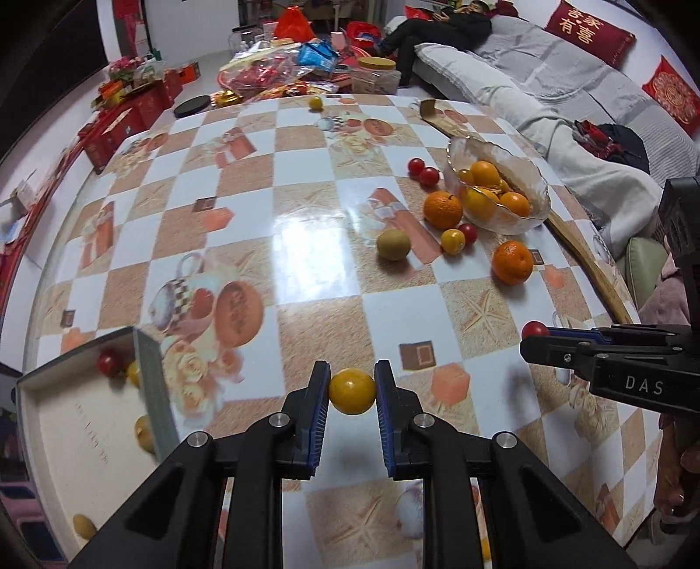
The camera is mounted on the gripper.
closer: the spot at pixel 436,389 or the spot at pixel 414,440 ... The spot at pixel 414,440
distance between the spot at pixel 474,391 and the spot at pixel 344,103 ... 426 millimeters
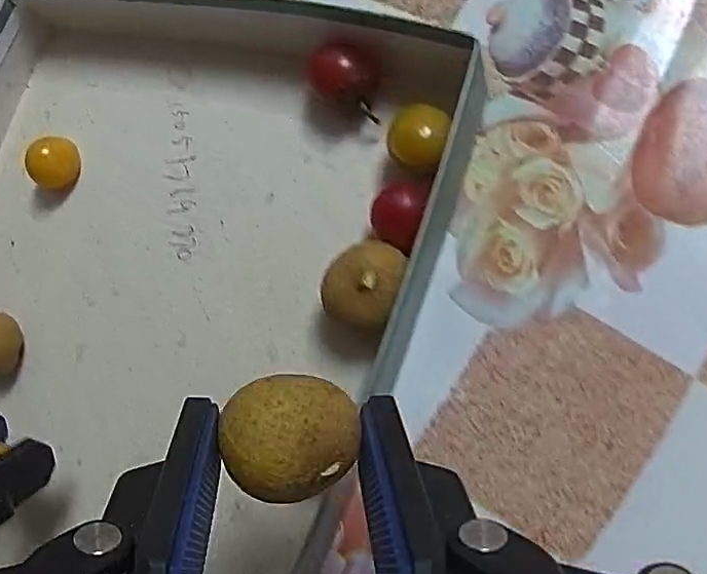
closer: the spot at pixel 36,127 or the spot at pixel 246,334 ... The spot at pixel 246,334
distance between the spot at pixel 85,456 and the spot at pixel 246,334 ... 79 millimeters
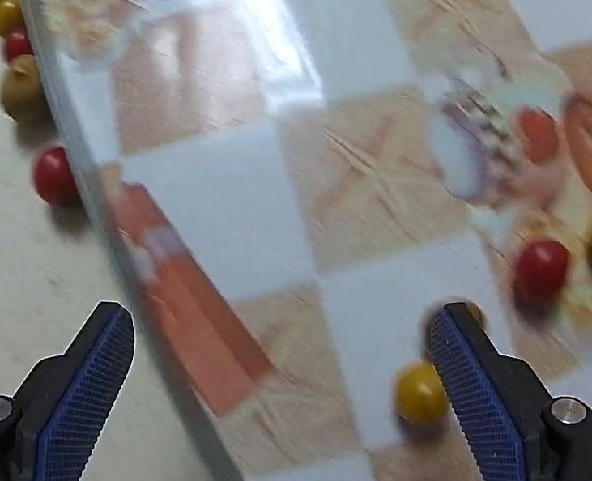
distance between the spot at pixel 274,192 and the spot at pixel 227,393 ... 76 millimeters
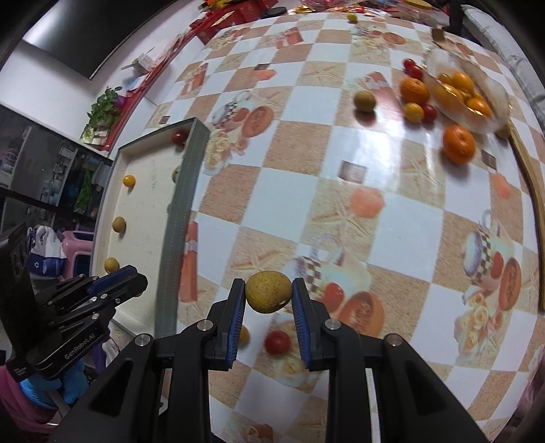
distance between the spot at pixel 363,103 and the spot at pixel 159,290 ... 290 millimeters
